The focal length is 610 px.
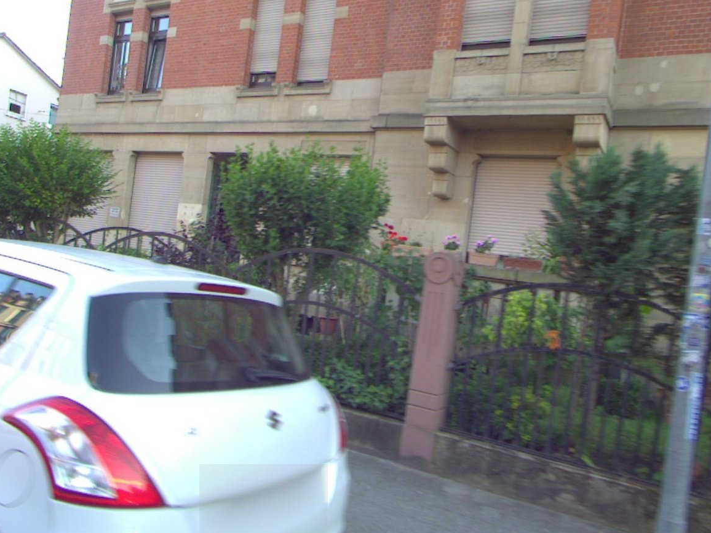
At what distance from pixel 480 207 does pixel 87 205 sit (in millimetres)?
6581

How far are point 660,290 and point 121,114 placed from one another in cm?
1458

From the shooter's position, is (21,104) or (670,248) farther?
(21,104)

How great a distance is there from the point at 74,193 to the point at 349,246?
3.87 metres

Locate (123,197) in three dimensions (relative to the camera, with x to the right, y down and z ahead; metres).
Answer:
(-6.01, -1.73, 15.44)

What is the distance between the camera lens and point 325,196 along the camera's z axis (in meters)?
5.96

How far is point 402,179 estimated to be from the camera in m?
11.5

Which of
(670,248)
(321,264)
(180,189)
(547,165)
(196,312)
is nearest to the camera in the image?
(196,312)

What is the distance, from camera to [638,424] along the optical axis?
694 centimetres

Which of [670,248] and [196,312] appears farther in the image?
[670,248]

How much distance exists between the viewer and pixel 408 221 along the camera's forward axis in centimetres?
1141

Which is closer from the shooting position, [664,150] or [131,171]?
[664,150]

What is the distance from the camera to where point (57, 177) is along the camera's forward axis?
7316 mm

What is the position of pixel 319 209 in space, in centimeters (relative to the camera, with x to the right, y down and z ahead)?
(-36, -53, 587)

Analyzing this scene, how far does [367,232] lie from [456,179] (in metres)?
5.19

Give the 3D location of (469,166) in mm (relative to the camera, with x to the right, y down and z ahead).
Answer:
(2012, -1707, 10943)

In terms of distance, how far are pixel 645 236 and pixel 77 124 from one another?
15987mm

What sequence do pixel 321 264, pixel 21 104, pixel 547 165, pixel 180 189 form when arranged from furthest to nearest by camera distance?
pixel 21 104 > pixel 180 189 > pixel 547 165 > pixel 321 264

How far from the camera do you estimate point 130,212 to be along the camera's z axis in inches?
613

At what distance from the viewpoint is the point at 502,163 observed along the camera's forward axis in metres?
10.9

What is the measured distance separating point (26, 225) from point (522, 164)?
311 inches

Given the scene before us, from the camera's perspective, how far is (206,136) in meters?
14.3

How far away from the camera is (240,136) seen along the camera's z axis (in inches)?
542
